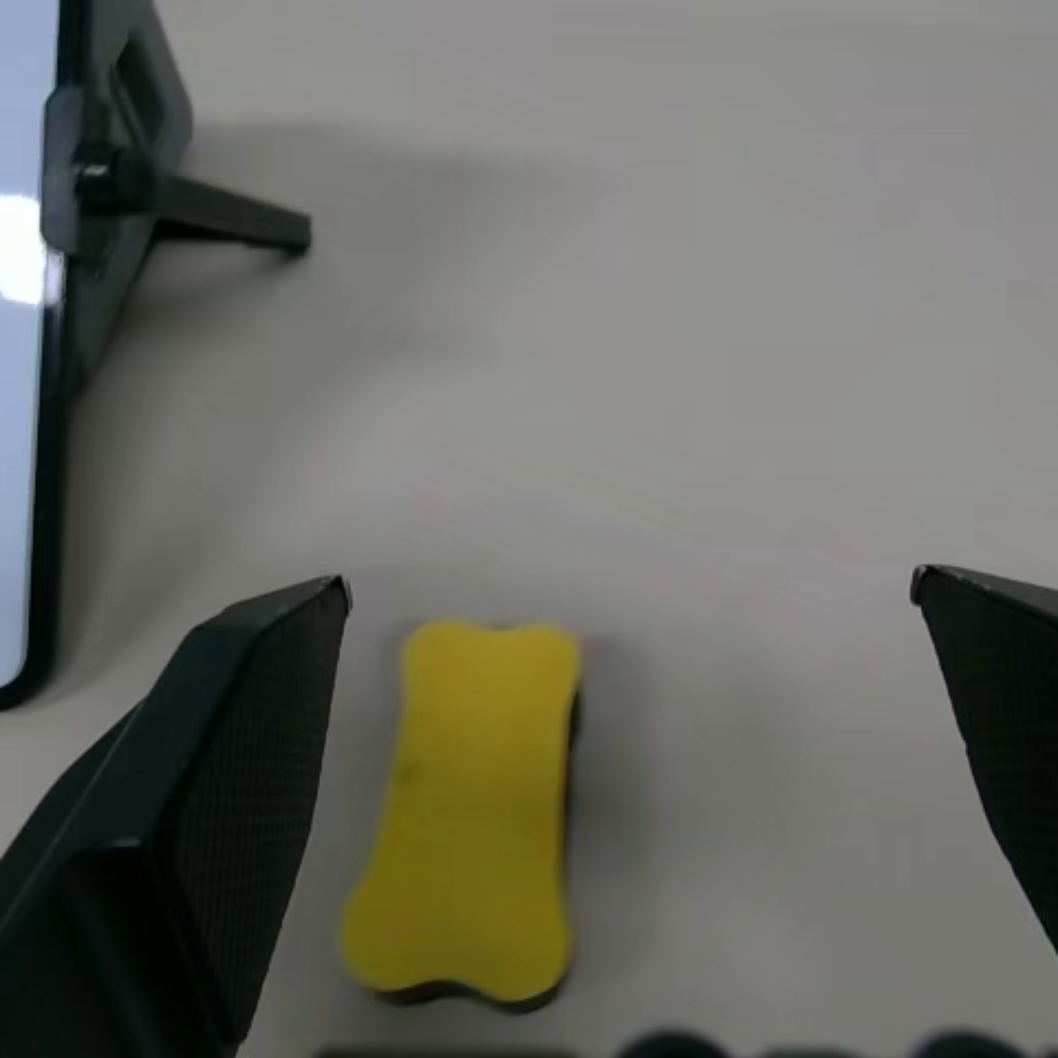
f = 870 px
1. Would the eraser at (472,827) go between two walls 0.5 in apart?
no
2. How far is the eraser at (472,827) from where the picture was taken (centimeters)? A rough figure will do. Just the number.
15
